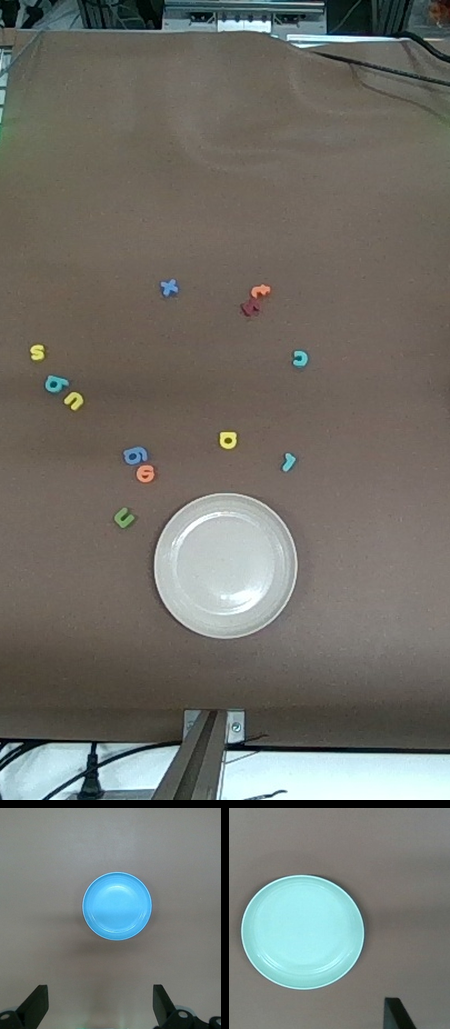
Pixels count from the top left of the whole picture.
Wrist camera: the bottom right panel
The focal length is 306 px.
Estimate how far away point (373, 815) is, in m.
0.468
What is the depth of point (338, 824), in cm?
47.3
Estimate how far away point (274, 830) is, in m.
0.476
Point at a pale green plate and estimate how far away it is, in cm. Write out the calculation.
Location: (302, 931)
Edge pixels: (241, 932), (364, 932)
Size in pixels = 364 − 241 = 123 px
Physical size ≈ 20.2 cm
Depth = focal length × physical size / size in pixels = 306 × 20.2 / 123 = 50.3 cm
